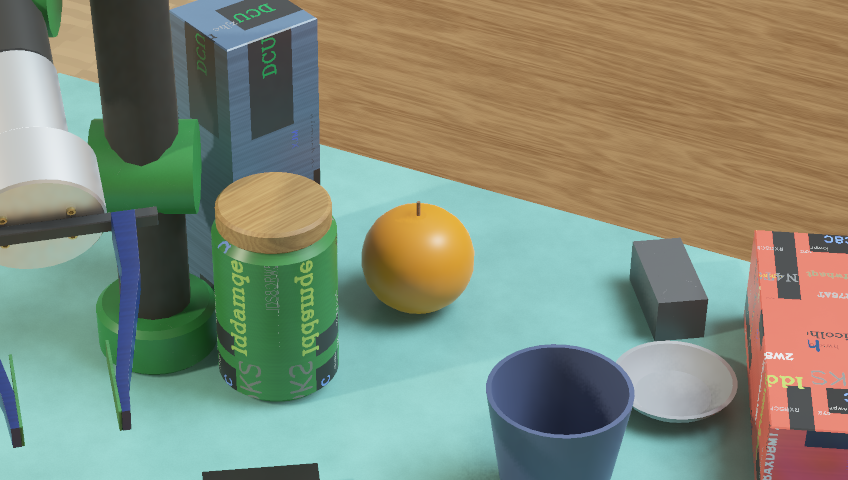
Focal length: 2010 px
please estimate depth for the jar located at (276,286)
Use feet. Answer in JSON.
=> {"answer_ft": 4}
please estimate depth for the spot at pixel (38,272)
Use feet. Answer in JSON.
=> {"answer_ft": 4}
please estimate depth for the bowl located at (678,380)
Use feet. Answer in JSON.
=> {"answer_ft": 4}
